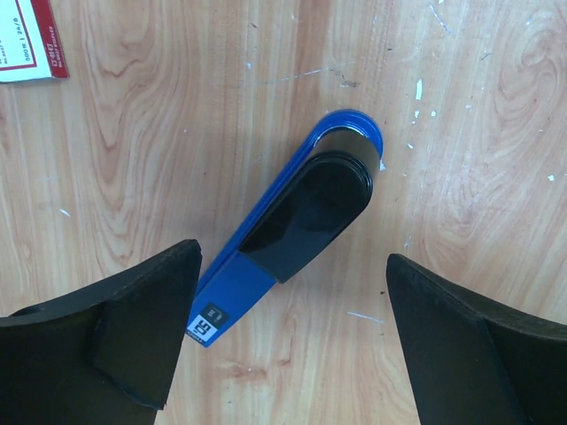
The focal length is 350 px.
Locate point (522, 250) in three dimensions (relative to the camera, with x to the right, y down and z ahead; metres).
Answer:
(0.125, 0.018, 0.183)

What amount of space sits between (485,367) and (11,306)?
311 mm

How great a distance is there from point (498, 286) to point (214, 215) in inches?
6.55

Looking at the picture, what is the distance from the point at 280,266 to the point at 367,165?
54mm

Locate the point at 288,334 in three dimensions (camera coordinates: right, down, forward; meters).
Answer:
(0.000, 0.078, 0.226)

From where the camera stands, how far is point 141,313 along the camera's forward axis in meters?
0.097

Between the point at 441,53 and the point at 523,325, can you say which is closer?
the point at 523,325

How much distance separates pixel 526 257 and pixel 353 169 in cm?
13.5

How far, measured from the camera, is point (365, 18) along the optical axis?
15.7 cm

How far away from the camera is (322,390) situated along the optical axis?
23.9 centimetres

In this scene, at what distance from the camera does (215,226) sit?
20.6cm

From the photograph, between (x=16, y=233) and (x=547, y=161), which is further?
(x=16, y=233)

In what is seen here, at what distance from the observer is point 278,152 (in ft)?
0.606

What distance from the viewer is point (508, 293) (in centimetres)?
19.3

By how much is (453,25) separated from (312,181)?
0.105 meters

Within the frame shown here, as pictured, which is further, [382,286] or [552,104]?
[382,286]

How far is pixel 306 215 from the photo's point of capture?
0.406ft

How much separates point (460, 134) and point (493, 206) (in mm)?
43

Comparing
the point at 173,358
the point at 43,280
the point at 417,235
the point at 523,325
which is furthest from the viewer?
the point at 43,280

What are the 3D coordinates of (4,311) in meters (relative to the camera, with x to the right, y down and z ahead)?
(-0.214, 0.072, 0.258)

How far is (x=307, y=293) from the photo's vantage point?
0.213m

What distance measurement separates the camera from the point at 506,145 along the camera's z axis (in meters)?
0.167

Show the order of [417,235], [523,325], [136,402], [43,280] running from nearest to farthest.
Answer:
1. [523,325]
2. [136,402]
3. [417,235]
4. [43,280]
